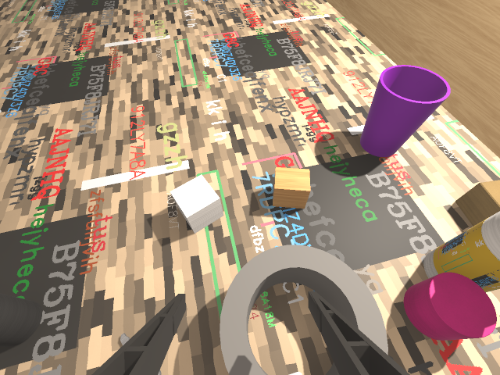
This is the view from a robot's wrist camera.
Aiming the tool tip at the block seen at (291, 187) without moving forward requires 2 inches to the right and 2 inches up.
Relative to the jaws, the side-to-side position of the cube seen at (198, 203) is 2 inches to the left.
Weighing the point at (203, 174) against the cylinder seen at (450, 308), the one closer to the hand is the cylinder seen at (450, 308).
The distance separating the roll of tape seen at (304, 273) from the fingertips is 3 inches.
